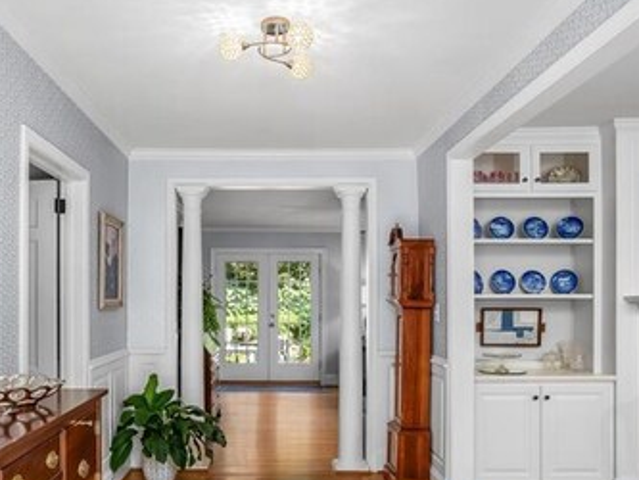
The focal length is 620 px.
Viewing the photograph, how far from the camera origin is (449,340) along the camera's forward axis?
155 inches

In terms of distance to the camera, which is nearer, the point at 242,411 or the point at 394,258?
the point at 394,258

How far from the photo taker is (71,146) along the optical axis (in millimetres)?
3379

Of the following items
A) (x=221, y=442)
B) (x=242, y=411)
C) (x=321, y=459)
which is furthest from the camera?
(x=242, y=411)

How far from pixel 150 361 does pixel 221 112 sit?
2.02 metres

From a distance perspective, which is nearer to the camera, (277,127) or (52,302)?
(52,302)

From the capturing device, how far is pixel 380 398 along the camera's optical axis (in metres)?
4.71

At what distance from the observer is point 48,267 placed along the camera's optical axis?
358 centimetres

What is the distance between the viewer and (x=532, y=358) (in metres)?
4.52

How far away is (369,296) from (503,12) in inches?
99.3

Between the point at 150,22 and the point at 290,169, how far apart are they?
7.45ft

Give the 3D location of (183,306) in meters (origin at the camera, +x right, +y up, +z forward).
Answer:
(-1.11, -0.54, 4.93)

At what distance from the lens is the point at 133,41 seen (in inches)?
112

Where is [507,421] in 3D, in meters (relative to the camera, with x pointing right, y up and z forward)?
(1.22, -1.20, 4.04)

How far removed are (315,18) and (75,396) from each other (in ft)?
5.89

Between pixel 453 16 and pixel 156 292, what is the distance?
9.88ft

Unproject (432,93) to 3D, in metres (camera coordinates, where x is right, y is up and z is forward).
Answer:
(0.63, 0.81, 3.65)

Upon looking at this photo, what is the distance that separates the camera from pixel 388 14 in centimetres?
267

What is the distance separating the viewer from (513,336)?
4.51 metres

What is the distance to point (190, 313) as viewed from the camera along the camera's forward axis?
488 centimetres

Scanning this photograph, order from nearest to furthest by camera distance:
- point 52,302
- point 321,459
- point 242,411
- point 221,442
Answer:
point 52,302, point 221,442, point 321,459, point 242,411

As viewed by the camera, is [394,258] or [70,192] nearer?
[70,192]

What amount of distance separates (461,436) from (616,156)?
2.11 m
